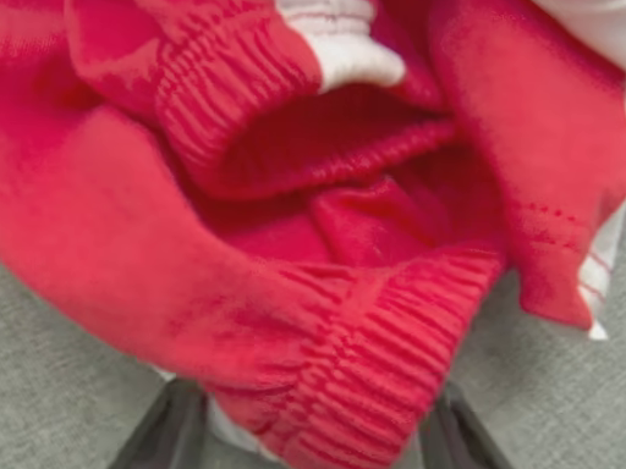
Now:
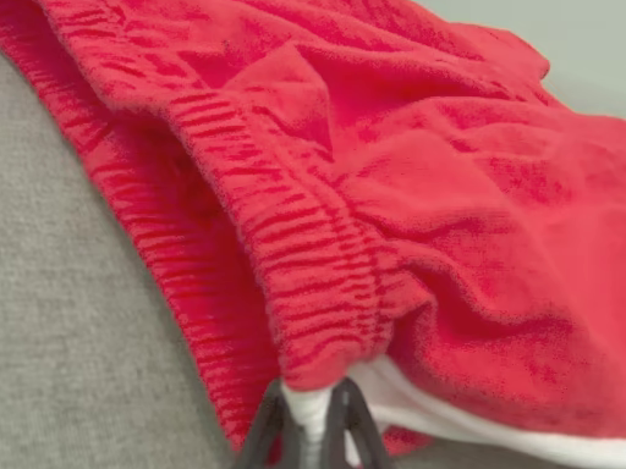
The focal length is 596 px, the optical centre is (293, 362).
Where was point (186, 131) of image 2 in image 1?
moved
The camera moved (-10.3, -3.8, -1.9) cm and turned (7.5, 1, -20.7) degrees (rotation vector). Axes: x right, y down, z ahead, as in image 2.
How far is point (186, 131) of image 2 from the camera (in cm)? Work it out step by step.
Match in image 1: it moved, so can't triangulate
Depth by eye: about 12.0 cm
